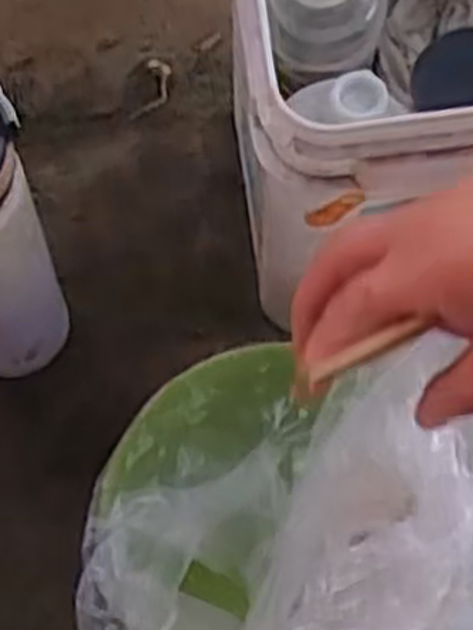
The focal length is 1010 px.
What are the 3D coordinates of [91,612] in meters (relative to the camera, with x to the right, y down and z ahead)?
(-0.071, 0.147, 0.484)

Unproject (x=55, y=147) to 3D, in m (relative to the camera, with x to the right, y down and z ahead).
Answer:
(-0.128, -0.117, 0.718)

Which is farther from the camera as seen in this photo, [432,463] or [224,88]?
[224,88]

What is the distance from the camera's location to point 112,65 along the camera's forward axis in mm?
758

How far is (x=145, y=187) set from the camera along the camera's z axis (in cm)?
70.3

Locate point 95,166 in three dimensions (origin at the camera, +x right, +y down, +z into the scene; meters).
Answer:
(-0.099, -0.103, 0.709)

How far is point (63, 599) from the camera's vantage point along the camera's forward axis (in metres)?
0.60

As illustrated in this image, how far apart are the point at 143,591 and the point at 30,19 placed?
1.588 ft

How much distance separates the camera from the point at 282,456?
0.55 m

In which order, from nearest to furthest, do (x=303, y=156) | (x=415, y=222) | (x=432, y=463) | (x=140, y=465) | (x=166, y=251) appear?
1. (x=415, y=222)
2. (x=432, y=463)
3. (x=303, y=156)
4. (x=140, y=465)
5. (x=166, y=251)

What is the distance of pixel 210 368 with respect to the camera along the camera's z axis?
1.912ft

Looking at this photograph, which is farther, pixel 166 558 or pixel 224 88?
pixel 224 88

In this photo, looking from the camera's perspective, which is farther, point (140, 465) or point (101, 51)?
point (101, 51)

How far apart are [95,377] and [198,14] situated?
0.31 metres

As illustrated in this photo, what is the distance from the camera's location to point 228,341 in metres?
0.67

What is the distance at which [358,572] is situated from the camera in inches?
16.01

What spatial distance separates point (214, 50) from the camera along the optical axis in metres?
0.76

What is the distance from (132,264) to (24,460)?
0.500ft

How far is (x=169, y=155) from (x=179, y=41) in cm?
10.8

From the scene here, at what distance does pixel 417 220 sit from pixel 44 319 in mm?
284

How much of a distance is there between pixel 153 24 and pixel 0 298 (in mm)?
312

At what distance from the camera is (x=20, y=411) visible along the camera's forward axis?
63.8cm

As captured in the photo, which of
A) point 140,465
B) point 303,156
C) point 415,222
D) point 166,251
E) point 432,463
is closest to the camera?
point 415,222
